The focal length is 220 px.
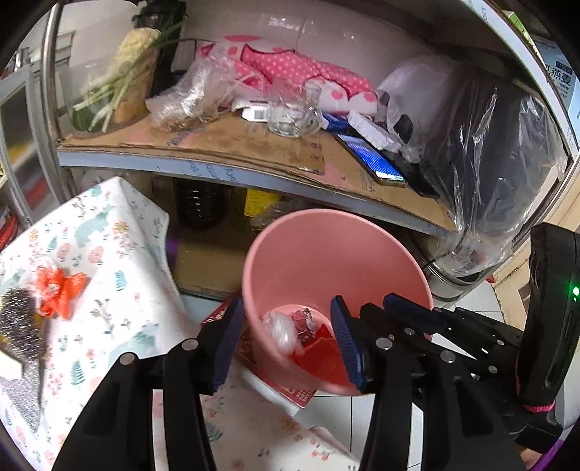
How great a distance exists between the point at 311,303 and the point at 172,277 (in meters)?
0.406

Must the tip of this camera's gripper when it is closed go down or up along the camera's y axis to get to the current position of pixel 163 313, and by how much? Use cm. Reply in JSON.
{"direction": "down", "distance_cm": 2.2}

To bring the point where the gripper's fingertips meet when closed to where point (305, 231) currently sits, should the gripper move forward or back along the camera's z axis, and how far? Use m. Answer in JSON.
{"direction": "forward", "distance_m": 0.152}

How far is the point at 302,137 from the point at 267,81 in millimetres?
201

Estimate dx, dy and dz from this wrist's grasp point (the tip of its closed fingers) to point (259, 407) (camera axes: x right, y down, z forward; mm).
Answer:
(-22, 88, 6)

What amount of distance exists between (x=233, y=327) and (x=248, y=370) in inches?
12.41

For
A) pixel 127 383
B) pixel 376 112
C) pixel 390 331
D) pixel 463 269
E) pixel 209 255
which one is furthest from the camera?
pixel 209 255

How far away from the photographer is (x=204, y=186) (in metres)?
0.599

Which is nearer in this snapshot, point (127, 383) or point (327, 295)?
point (127, 383)

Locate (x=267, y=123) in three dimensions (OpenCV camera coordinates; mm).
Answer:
(-36, -207, 335)

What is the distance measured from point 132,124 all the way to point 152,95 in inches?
3.11

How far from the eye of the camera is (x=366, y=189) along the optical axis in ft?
1.000

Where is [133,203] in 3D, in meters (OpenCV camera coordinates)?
(-0.228, -0.063, 0.267)

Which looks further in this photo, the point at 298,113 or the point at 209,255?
the point at 209,255

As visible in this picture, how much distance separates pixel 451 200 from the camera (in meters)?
0.340

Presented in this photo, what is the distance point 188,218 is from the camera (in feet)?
2.147

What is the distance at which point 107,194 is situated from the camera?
0.709 ft

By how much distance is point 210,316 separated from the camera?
396 millimetres

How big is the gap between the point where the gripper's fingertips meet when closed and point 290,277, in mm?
211

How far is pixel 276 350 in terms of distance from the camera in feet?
0.520

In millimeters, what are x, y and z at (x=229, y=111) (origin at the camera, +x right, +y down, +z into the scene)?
(-115, -261, 367)

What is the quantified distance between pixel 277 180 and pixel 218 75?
0.186 m

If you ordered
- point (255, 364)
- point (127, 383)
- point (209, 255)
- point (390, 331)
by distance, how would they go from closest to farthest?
point (127, 383) < point (390, 331) < point (255, 364) < point (209, 255)

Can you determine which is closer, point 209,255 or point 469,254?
point 469,254

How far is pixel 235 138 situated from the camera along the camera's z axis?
0.300m

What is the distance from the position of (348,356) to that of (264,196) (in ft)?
1.798

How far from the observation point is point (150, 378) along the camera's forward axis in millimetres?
62
